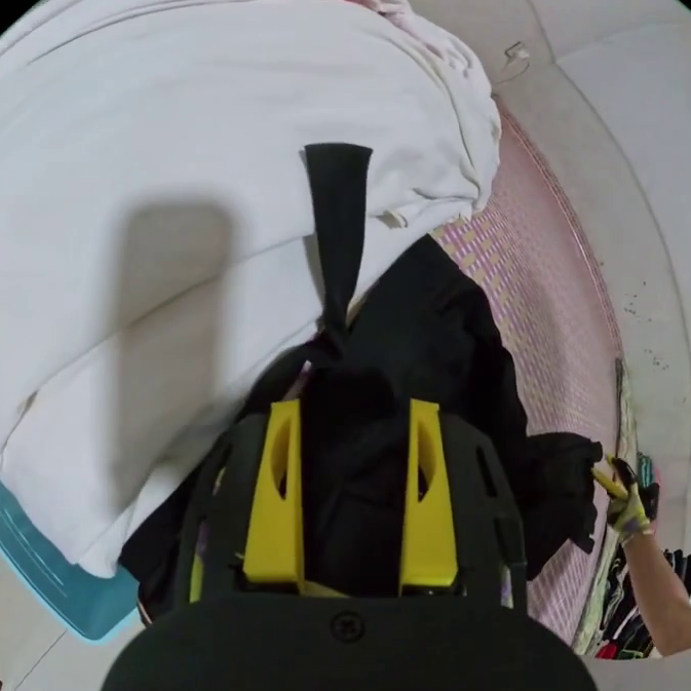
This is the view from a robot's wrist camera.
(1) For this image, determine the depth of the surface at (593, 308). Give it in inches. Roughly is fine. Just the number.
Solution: 51
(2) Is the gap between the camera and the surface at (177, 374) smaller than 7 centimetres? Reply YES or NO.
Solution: NO
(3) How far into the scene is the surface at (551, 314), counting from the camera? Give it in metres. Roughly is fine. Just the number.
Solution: 0.74
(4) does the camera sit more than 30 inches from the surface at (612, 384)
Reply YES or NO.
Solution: YES
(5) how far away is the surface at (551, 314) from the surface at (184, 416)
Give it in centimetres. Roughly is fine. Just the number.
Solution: 93
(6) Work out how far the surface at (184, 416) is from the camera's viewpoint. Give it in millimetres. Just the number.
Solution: 162
